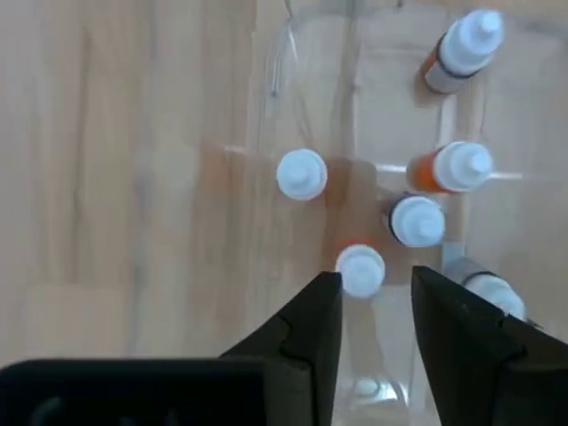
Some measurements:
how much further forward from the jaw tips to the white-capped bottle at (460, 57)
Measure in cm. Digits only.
4.2

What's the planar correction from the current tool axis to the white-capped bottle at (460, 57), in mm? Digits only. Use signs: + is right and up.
30, 61

